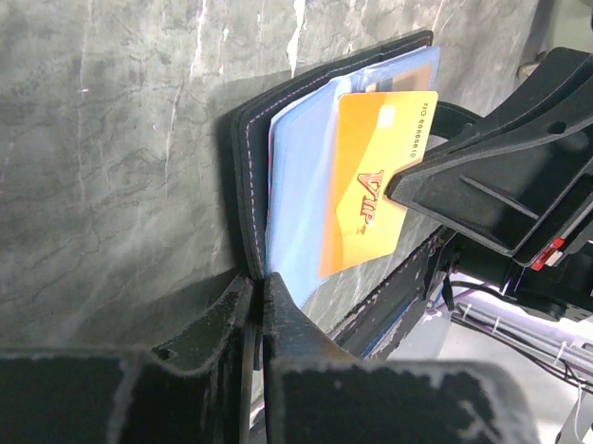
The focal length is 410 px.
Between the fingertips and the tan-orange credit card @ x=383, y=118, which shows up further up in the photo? the tan-orange credit card @ x=383, y=118
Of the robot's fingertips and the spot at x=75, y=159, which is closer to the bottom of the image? the robot's fingertips
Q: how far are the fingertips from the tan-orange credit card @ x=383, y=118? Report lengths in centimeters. 8.3 centimeters
